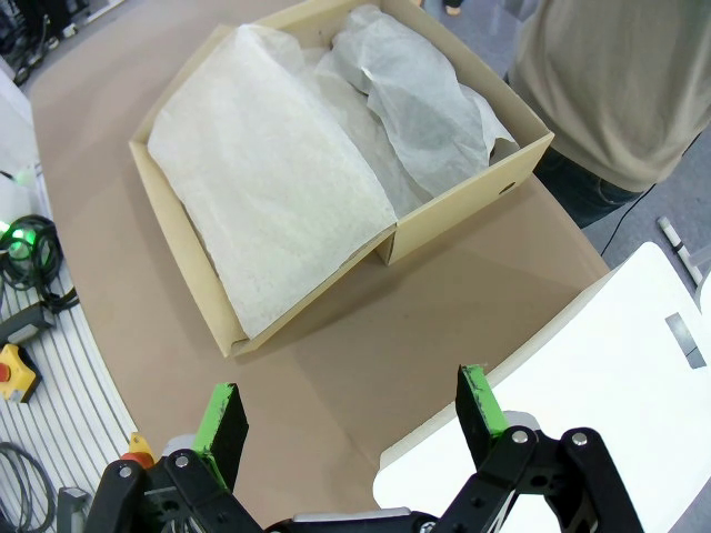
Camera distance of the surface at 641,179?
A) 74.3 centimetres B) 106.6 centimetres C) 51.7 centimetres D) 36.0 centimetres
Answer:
C
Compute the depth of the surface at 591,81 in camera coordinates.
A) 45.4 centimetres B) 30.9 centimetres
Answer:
A
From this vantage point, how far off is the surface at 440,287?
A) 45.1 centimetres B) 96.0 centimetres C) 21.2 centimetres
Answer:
A
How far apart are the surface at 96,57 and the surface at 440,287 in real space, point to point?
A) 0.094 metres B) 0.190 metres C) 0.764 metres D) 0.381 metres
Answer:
C
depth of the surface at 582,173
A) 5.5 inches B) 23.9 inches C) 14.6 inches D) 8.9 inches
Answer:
B
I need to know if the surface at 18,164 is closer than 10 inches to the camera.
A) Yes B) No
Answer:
B
